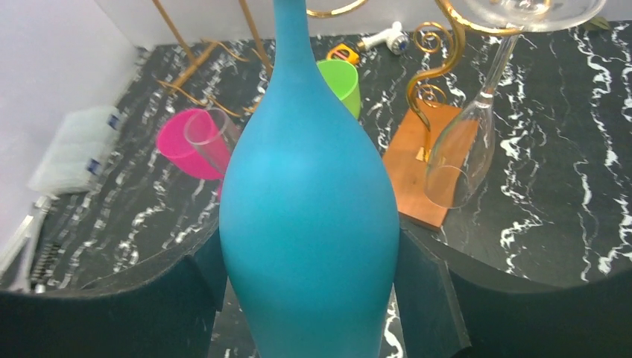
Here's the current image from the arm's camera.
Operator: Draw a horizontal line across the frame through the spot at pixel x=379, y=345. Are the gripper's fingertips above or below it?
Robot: above
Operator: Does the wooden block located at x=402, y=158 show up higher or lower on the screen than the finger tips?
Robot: higher
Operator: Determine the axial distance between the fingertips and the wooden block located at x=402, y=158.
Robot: 272 mm
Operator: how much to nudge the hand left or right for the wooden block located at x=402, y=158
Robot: 141 mm right
